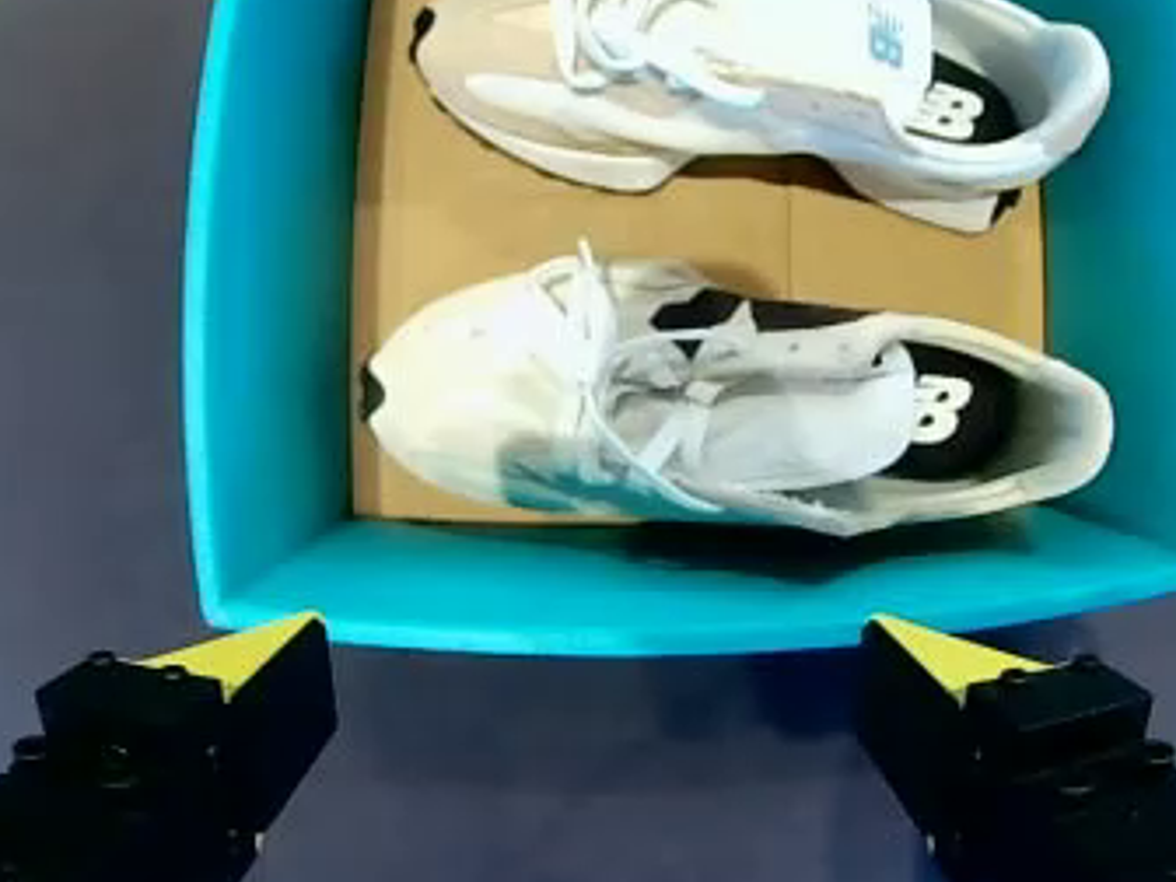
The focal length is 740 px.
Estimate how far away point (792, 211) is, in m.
0.34
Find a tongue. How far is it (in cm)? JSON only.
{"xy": [778, 435], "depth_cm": 23.3}
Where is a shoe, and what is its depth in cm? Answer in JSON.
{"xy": [607, 61], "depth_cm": 24.3}
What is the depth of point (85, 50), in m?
0.34
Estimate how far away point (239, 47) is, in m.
0.21
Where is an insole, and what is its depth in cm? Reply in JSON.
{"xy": [964, 110], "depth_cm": 29.2}
